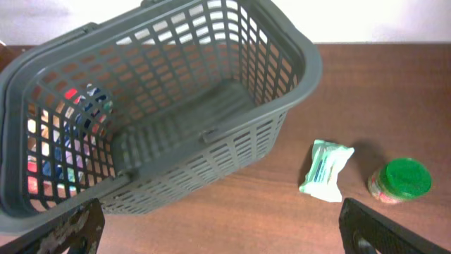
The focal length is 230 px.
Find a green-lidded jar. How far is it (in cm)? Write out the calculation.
Location: (398, 179)
Edge pixels: (393, 159), (404, 201)
Apparent span = sqrt((404 - 393)^2 + (201 - 159)^2) = 43 px
Real span: about 7.0 cm
Distance from the camera = focal length * real span / apparent span = 230 * 7.0 / 43 = 37.4 cm
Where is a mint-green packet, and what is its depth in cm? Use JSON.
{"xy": [325, 169], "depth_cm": 44.7}
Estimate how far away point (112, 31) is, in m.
0.394
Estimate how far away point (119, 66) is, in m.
0.456
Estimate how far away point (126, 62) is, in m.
0.454
